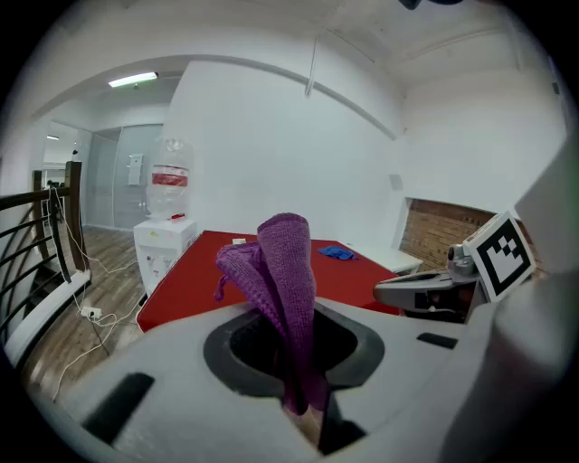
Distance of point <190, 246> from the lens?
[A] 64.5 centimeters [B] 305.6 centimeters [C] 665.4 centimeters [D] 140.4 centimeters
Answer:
[A] 64.5 centimeters
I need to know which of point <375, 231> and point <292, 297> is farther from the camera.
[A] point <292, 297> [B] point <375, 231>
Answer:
[B] point <375, 231>
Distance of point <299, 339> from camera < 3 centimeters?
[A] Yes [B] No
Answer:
[B] No
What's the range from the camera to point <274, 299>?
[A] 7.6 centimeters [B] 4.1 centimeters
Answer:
[A] 7.6 centimeters
